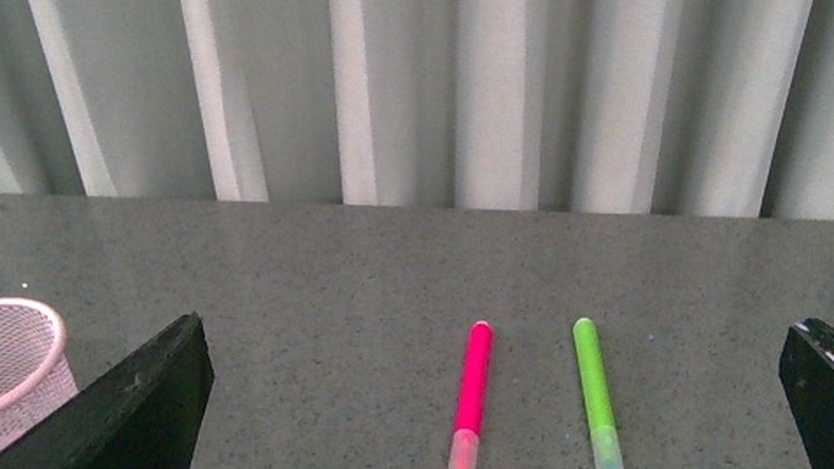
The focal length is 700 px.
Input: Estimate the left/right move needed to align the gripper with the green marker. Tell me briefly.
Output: 9.5 centimeters right to line up with the green marker.
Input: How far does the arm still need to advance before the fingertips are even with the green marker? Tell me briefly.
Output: That'd be 22.1 centimeters.
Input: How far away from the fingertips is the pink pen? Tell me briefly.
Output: Around 35.9 centimeters, I'd say.
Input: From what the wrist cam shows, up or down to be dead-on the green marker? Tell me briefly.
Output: Head down to aim at the green marker.
